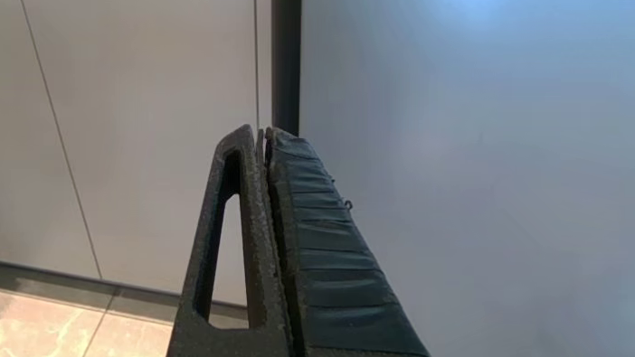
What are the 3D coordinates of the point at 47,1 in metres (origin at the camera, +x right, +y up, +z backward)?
(-0.339, 0.224, -0.674)

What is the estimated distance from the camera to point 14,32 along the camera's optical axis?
71.0cm

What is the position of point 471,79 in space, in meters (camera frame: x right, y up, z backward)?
(0.144, 0.097, -0.589)

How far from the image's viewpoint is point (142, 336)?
104.0 cm

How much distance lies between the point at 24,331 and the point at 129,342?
0.690 feet

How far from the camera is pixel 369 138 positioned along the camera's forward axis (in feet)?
2.127

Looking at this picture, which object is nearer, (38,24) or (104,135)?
(38,24)

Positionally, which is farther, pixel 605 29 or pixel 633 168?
pixel 633 168

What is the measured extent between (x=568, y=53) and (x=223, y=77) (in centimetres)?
37.2

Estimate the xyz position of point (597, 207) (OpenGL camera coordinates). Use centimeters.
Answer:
(29.0, -3.0, -66.9)

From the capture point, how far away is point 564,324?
0.794 m

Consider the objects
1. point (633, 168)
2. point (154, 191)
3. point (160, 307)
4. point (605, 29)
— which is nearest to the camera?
point (605, 29)

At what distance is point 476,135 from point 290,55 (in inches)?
9.23

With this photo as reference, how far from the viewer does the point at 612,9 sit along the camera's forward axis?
53.8 centimetres

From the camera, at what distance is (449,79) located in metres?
0.592

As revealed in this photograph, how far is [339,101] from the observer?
0.622 metres

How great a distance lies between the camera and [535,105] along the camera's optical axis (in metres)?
0.600

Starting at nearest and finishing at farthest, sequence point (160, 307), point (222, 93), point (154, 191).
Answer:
point (222, 93) → point (154, 191) → point (160, 307)

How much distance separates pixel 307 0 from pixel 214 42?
17.0cm

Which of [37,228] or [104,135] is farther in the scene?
[37,228]

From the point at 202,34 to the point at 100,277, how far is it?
22.45 inches

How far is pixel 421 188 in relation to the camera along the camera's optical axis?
2.240 feet

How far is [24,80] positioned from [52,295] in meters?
0.516
